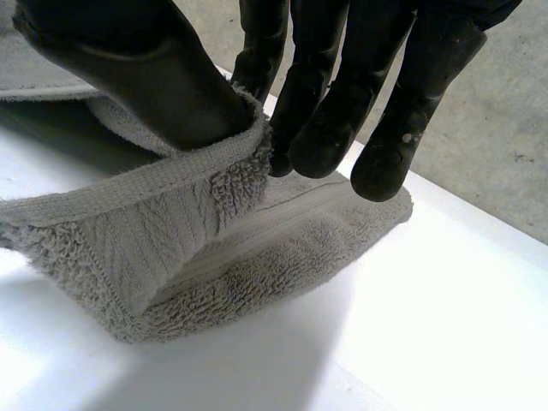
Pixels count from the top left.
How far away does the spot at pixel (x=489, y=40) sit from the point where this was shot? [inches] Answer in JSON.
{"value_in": 21.2}
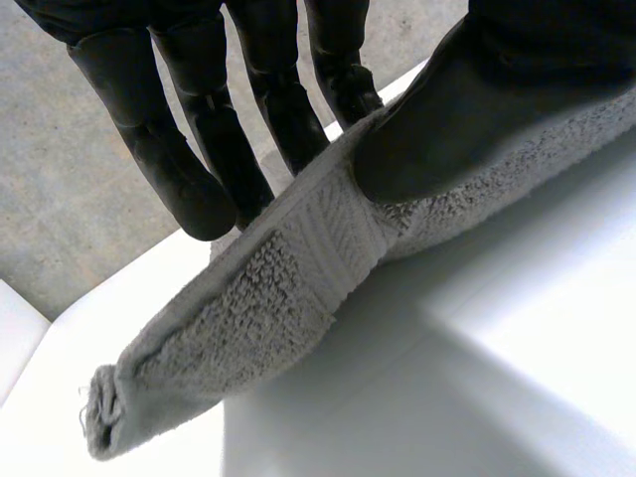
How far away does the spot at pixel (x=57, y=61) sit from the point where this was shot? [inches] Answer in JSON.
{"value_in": 20.9}
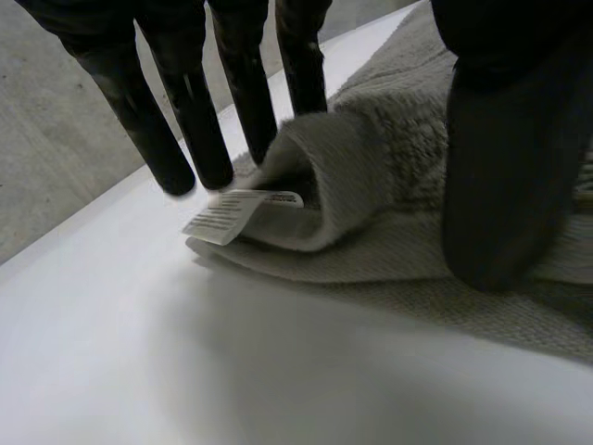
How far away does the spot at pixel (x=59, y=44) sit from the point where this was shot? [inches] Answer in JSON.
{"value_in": 21.4}
